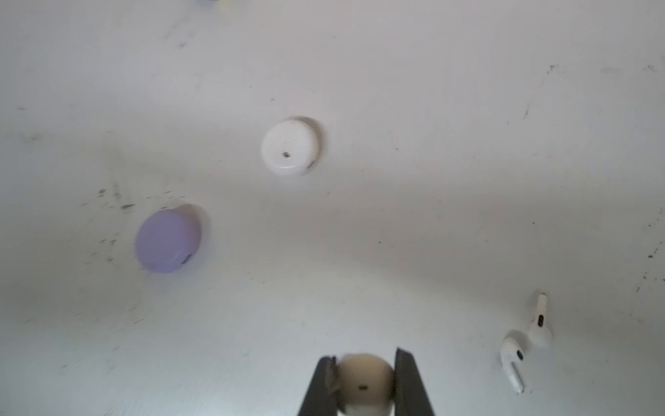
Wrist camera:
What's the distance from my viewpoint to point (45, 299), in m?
0.317 m
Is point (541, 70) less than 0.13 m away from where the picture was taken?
nope
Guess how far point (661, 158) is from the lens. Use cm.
23.9 cm
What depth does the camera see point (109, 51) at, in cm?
39.0 cm
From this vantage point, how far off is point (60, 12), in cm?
42.6 cm
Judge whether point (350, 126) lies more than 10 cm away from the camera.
yep
